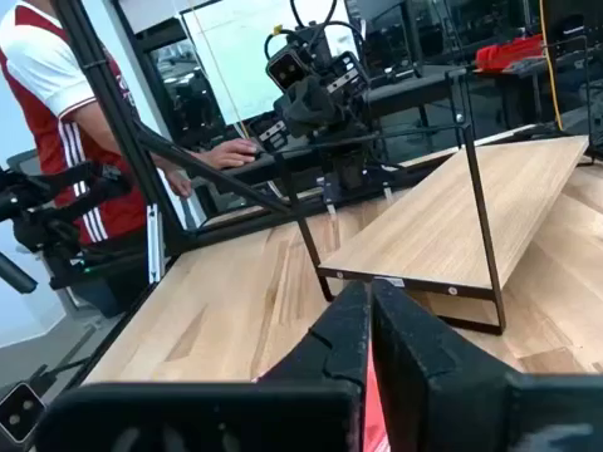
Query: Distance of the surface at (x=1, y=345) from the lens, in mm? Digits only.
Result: 2763
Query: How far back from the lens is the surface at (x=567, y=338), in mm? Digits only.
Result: 304
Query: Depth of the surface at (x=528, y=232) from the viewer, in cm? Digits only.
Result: 37.9
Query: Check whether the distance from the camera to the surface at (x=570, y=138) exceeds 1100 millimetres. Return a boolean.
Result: false
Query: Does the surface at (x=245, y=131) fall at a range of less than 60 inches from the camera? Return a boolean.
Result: false
